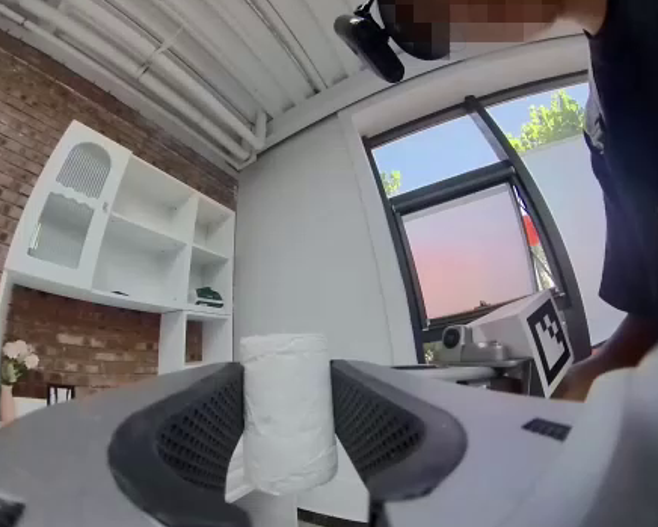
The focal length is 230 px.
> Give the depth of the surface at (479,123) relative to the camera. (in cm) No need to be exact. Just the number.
150
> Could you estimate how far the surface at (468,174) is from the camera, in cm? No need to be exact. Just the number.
141
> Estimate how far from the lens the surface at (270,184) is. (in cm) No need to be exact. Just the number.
176
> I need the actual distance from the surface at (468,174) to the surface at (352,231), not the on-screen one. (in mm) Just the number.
915
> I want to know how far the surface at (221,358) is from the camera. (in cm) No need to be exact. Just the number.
111
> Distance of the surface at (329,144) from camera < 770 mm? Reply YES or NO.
NO.
